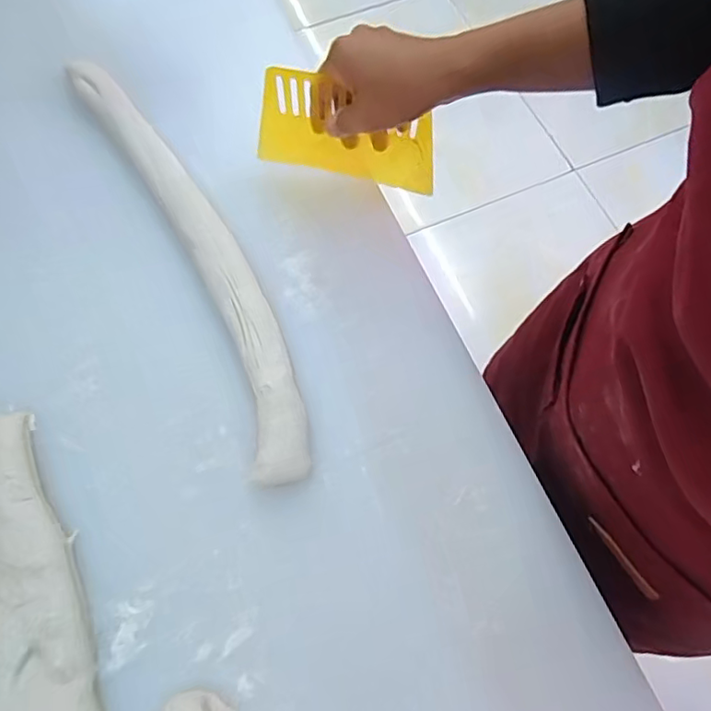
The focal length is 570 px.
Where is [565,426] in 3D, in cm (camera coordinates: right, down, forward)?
(14.9, 5.1, 39.7)

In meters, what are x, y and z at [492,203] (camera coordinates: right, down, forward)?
(0.347, -0.382, 1.431)

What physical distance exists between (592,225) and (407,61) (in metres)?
1.13

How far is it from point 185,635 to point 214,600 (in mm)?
27

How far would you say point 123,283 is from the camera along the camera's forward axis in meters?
0.48

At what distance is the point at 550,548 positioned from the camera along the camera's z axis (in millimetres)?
390

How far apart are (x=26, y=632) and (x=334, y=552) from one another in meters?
0.20

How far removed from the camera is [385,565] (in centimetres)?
39.4

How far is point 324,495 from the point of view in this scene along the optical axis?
409 millimetres

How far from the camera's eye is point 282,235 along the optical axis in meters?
0.50

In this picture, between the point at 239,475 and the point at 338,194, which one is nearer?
the point at 239,475

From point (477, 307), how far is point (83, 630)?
3.498 ft

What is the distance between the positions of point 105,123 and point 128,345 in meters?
0.22

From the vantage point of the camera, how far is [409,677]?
367 mm

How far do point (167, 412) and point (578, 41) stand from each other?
0.39m

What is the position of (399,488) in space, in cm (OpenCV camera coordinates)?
(3.2, 9.6, 41.1)

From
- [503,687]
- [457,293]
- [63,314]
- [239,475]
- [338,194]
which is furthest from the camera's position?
[457,293]

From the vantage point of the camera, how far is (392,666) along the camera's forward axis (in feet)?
1.21

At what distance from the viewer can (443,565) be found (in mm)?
393

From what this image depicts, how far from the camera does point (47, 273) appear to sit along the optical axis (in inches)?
19.14

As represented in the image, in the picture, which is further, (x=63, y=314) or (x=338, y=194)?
(x=338, y=194)

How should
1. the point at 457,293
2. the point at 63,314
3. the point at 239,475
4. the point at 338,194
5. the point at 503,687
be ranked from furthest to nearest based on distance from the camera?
the point at 457,293 → the point at 338,194 → the point at 63,314 → the point at 239,475 → the point at 503,687

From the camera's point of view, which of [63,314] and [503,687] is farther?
[63,314]
